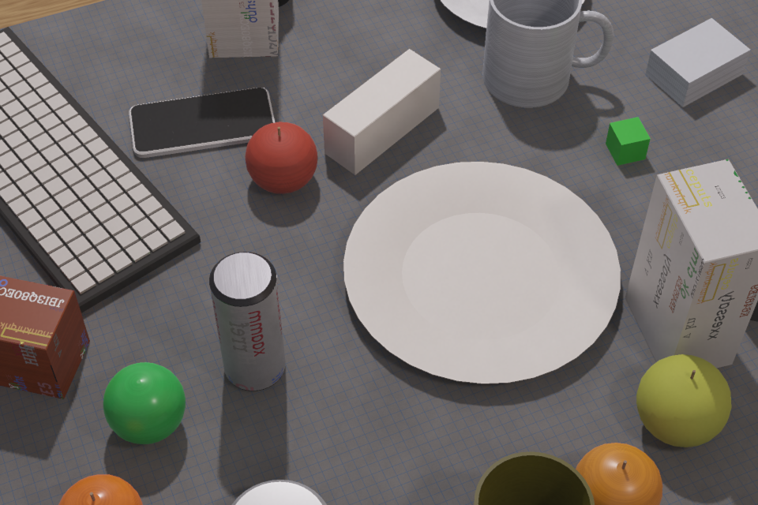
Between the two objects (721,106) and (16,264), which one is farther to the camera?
(721,106)

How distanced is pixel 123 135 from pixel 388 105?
26.8 cm

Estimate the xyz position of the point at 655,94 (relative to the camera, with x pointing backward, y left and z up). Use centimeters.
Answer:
(-133.4, -28.2, 16.1)

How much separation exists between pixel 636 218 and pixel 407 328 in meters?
0.256

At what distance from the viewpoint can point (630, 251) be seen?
1.212 meters

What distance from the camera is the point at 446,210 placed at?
1.233m

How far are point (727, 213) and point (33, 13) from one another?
170.9cm

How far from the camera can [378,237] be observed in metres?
1.206

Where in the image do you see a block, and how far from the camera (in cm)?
[697, 61], 131.3 cm

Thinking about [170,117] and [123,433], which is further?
[170,117]

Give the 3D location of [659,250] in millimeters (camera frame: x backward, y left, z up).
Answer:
(-1074, -230, 2)

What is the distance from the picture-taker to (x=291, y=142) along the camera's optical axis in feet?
3.974

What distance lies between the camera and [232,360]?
1085 mm

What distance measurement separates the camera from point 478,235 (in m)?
1.218

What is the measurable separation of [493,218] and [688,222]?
0.831 feet

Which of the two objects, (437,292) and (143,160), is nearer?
(437,292)

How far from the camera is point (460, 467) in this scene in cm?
107.6

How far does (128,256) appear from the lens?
119.0 centimetres
